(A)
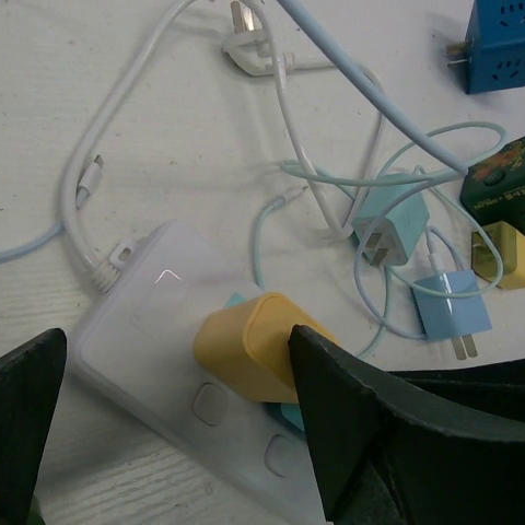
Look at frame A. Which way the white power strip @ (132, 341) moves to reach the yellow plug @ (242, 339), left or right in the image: right.
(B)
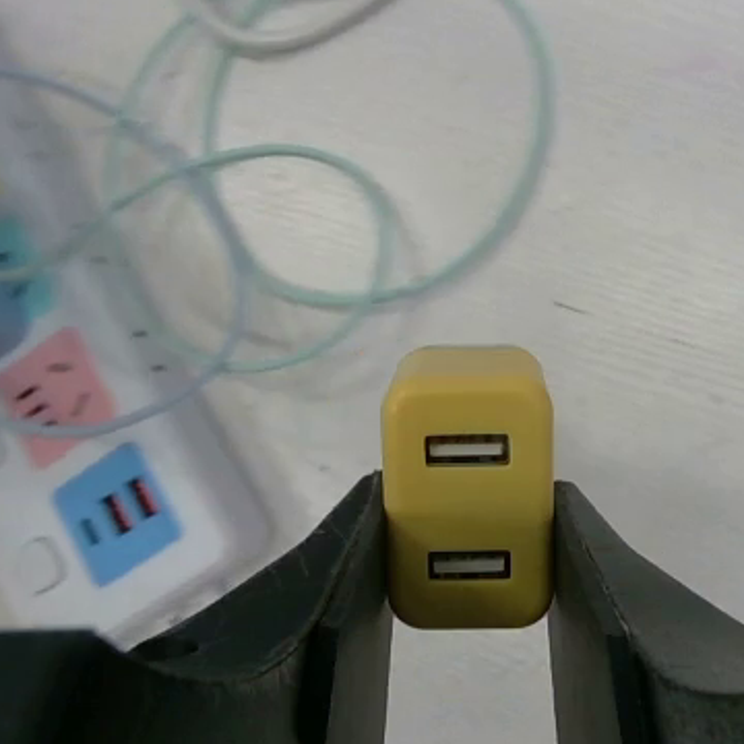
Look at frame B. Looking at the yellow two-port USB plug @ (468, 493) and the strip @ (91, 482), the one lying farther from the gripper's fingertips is the strip.
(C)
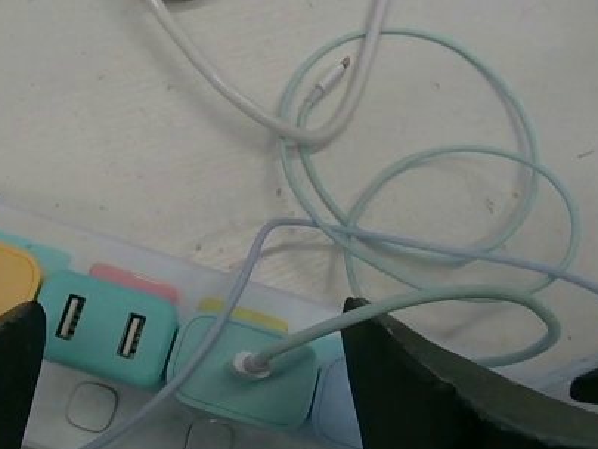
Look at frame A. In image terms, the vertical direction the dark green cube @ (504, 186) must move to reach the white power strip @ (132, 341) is down.
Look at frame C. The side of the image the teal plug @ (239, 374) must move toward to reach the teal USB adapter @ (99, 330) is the left.
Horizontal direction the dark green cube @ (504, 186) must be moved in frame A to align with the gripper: left.
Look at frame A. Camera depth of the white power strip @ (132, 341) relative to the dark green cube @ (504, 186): closer.
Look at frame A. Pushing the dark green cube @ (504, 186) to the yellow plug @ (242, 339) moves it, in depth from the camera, closer
